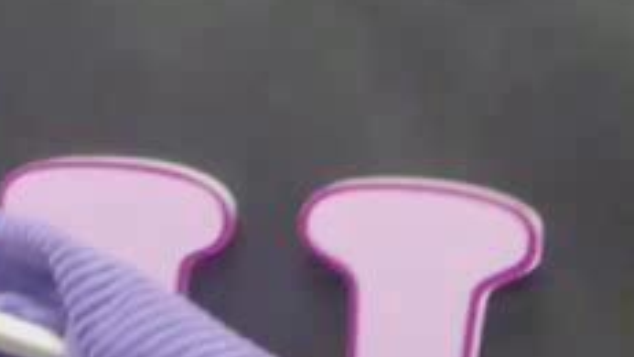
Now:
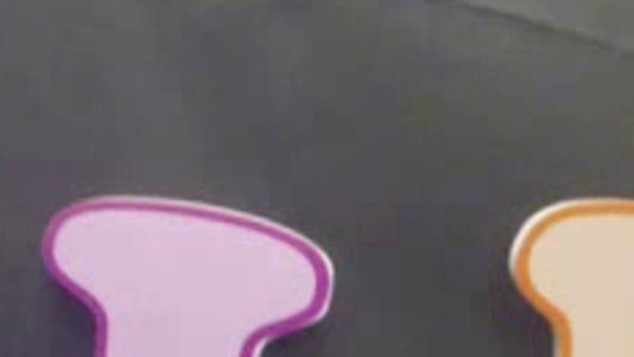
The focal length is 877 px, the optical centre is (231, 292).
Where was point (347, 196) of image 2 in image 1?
[546, 163]
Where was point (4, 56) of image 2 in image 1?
[245, 69]
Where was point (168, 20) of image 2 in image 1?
[378, 26]
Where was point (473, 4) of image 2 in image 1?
out of view
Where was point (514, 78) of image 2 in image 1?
out of view
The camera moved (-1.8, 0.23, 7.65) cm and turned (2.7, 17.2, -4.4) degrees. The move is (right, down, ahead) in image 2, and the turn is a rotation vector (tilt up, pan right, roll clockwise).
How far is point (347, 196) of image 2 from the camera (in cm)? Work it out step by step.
In image 1: (546, 163)
Lens distortion: too large to triangulate
Depth by eye ≈ 38.1 cm
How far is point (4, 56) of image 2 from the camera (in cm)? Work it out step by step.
In image 1: (245, 69)
Lens distortion: too large to triangulate
Depth by eye ≈ 38.4 cm
